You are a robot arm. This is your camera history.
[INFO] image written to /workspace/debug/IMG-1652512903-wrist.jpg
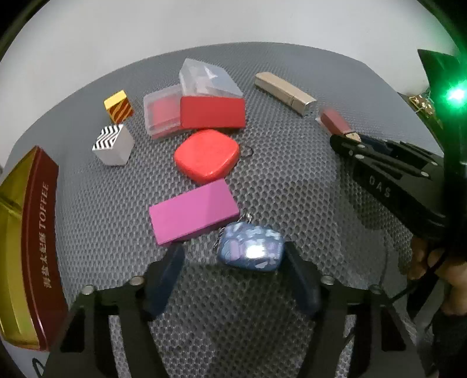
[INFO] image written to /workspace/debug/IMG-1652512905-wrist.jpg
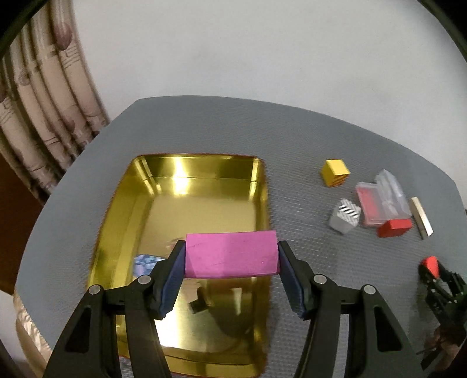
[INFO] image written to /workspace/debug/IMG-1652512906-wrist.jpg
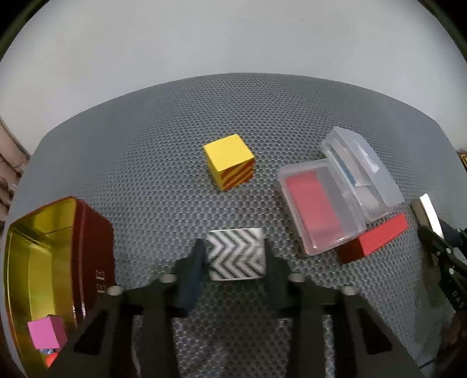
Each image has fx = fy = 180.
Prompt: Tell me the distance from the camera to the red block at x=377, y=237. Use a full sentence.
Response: The z-distance from the camera to the red block at x=377, y=237 is 9.1cm.

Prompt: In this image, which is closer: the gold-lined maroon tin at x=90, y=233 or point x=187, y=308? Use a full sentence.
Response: In this photo, of the gold-lined maroon tin at x=90, y=233 and point x=187, y=308, the one closer to the camera is point x=187, y=308.

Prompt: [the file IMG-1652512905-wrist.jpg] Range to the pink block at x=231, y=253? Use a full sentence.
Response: The camera sees the pink block at x=231, y=253 at a depth of 11.1cm.

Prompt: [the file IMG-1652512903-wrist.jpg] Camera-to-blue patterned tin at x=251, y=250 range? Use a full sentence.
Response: The depth of the blue patterned tin at x=251, y=250 is 10.4cm.

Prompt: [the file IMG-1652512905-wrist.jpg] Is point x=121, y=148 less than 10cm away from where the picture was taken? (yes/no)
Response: No

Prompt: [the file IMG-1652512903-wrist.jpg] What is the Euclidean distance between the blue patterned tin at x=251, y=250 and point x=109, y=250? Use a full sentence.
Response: Point x=109, y=250 lies at a distance from the blue patterned tin at x=251, y=250 of about 12.0cm.

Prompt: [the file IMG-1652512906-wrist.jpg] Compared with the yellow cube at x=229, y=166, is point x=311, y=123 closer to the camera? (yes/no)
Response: No

